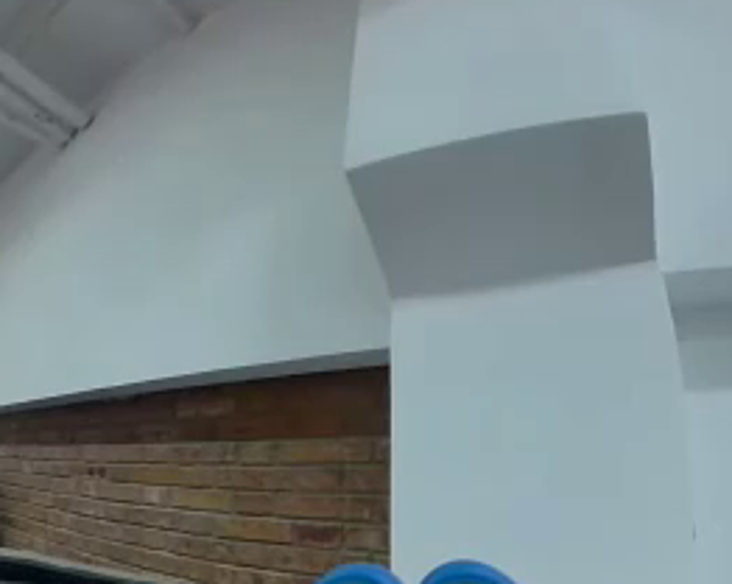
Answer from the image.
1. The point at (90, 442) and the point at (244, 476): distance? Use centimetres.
72 centimeters.
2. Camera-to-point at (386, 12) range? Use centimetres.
79 centimeters.
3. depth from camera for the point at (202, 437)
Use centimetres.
102 centimeters.
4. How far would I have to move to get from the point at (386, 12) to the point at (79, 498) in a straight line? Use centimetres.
161 centimeters.
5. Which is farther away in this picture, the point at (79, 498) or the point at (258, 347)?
The point at (79, 498).
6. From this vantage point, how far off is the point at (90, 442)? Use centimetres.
124 centimeters.
